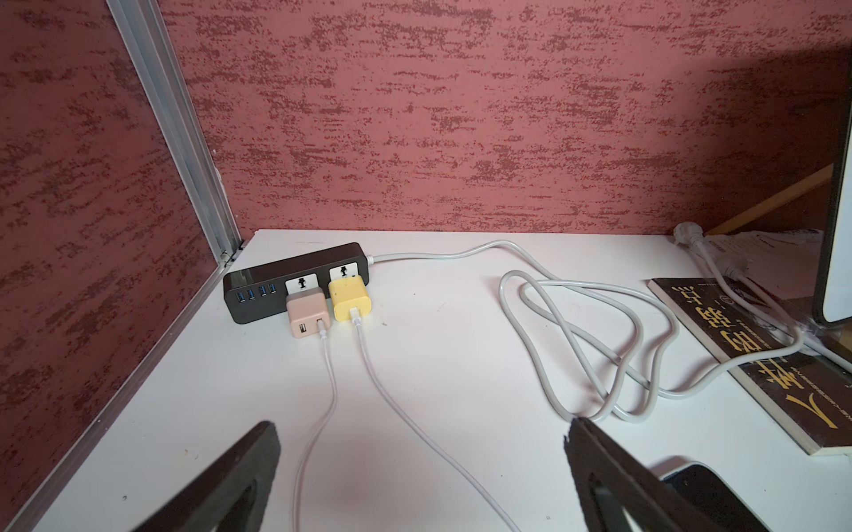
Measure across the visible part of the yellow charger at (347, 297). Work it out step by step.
Actual span ≈ 4.0 cm
Edge pixels: (332, 302), (367, 293)
Apparent span = √((367 - 332)² + (302 - 293)²) = 36 px
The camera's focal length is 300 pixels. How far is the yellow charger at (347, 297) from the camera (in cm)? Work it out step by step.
Distance from the camera = focal length × actual span / apparent span = 300 × 4.0 / 36 = 33.3 cm
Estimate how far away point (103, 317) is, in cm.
30.8
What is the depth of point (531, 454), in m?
0.244
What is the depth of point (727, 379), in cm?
30.3
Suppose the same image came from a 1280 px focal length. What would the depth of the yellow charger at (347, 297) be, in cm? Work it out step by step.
Distance from the camera = focal length × actual span / apparent span = 1280 × 4.0 / 36 = 142.2 cm
